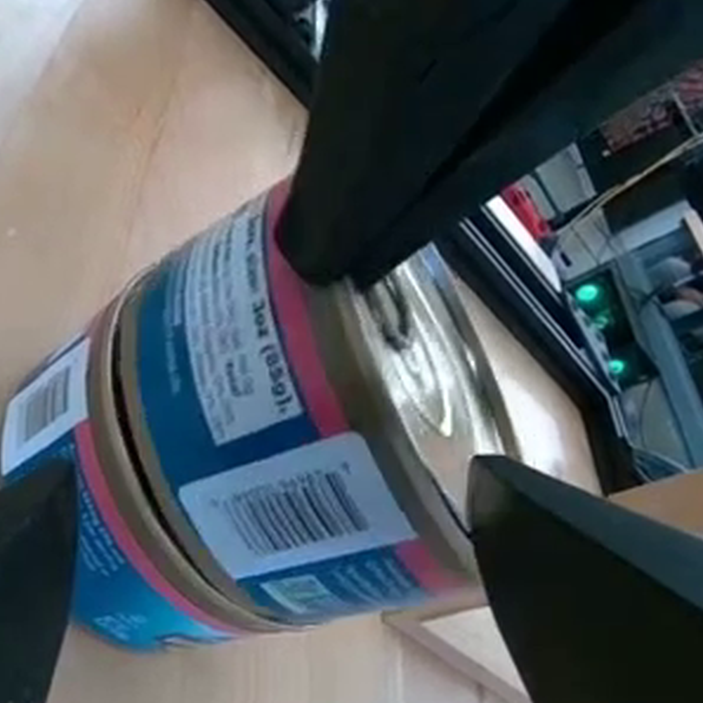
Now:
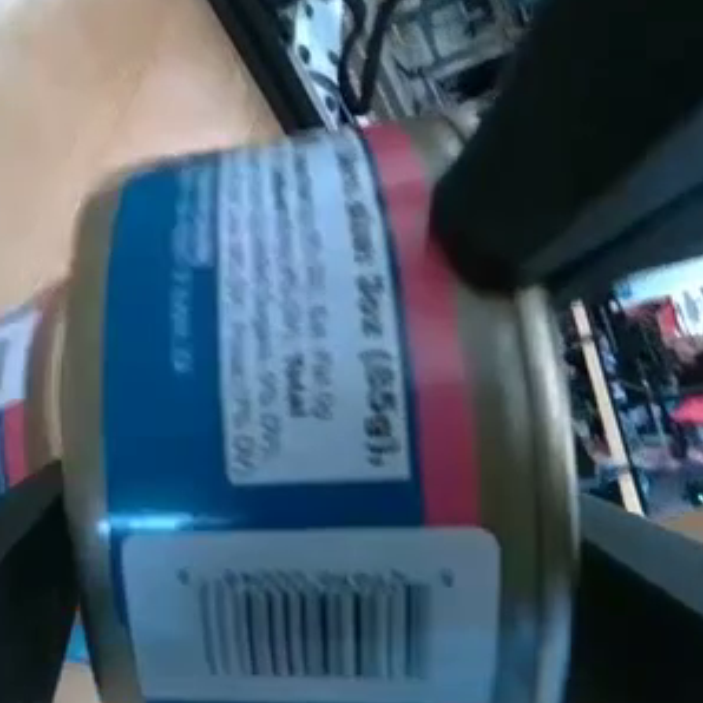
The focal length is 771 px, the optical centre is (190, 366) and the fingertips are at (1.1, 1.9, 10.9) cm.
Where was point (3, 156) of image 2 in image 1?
[43, 219]
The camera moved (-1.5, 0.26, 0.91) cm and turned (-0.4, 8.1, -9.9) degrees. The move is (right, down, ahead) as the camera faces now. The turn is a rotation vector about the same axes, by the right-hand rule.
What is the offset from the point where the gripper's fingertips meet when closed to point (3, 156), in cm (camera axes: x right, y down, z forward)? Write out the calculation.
In image 1: (43, 219)
Lens distortion: small
With the camera's turn undone = (43, 219) rotated by (0.4, -8.1, 9.9) degrees = (-44, 174)
Parallax in x = -44 - 3 = -47 px
Pixels from centre = -44 - 190 = -234 px
Depth = (focal length × move right - pixels from centre × move ahead) / parallax = (771 × (-1.5) - (-234) × 0.91) / (-47) = (-1156.5 - (-212.94)) / (-47) = -943.56 / (-47) = 20.1 cm
Right of the camera = (x - centre x) × depth / focal length = (3 - 190) × 20.1 / 771 = -4.9 cm
Down from the camera = (y - centre y) × depth / focal length = (156 - 366) × 20.1 / 771 = -5.5 cm
From the fingertips = (right, down, depth) - fingertips = (-4.9, -5.5, 20.1) - (1.1, 1.9, 10.9) = (-6.0, -7.4, 9.2) cm
Between the fingers? no
